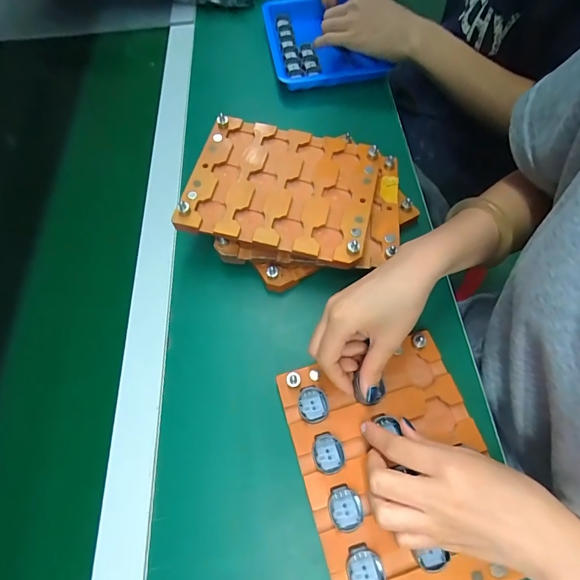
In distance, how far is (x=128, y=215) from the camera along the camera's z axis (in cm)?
117.0

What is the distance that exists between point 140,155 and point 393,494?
1.002m

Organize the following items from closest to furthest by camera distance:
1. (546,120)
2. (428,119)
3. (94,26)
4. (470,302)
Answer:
(546,120), (470,302), (428,119), (94,26)

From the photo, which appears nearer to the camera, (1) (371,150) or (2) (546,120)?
(2) (546,120)

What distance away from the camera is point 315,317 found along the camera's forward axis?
36.6cm

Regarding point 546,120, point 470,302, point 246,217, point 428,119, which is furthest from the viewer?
point 428,119

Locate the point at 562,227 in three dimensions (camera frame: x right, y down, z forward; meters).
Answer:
(0.165, -0.037, 0.218)

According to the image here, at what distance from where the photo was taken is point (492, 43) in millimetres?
438

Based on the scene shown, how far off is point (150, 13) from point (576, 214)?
77.7 cm

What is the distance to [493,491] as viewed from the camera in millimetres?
221

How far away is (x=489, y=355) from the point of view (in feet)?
1.054

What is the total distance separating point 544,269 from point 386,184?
210 millimetres

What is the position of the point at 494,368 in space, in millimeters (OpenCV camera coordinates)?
(179, 68, 317)

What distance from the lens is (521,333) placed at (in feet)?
0.824

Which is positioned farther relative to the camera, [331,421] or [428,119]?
[428,119]

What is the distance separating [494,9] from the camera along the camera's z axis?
1.348 ft

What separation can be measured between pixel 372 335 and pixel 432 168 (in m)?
0.423

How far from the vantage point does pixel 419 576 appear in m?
0.257

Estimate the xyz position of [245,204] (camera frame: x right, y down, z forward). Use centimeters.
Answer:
(-4.5, -8.7, 36.9)

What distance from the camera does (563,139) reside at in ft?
0.889

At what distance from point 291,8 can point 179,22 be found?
0.645 ft

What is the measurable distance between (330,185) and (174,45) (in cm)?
51.5

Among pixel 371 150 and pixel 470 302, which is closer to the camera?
pixel 371 150
